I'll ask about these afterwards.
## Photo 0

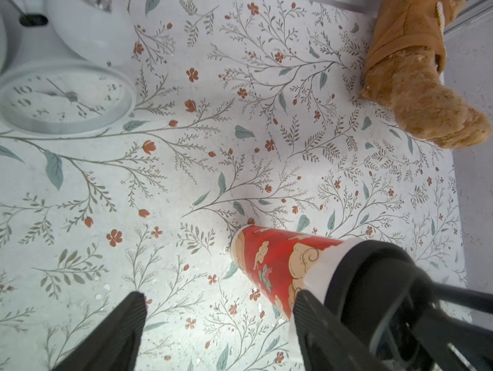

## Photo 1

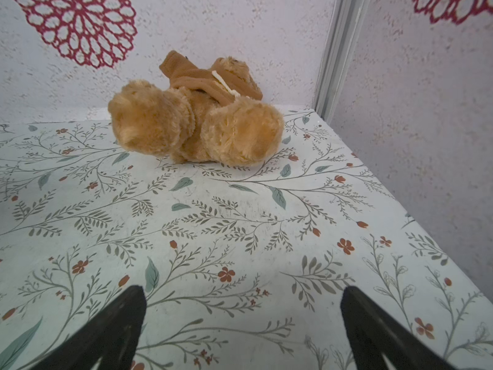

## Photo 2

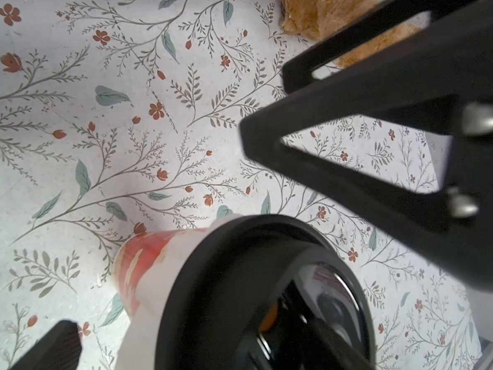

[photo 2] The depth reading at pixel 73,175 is 8.1 inches.
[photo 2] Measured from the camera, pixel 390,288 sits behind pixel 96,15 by 7.7 inches.
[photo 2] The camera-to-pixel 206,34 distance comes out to 11.3 inches.
